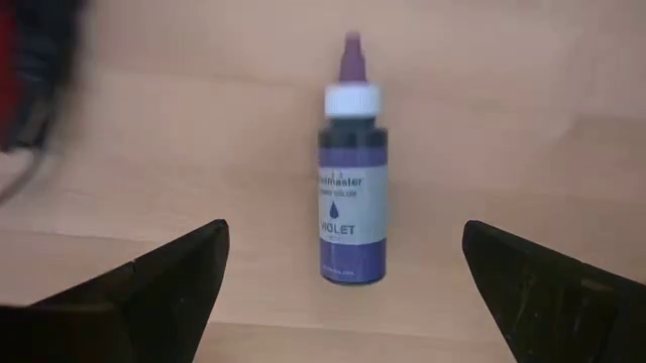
### To grasp the white cap, what opening width is needed? In m, please. Tell me briefly.
Measured across, the white cap comes to 0.015 m.

### Judging by the image, how wide do you think the violet food coloring bottle is? In m, please. Tell me briefly.
To grasp the violet food coloring bottle, the gripper must open about 0.031 m.

### Report the depth value at the violet food coloring bottle. In m, please. Tell me briefly.
The violet food coloring bottle lies at roughly 0.147 m from the camera.

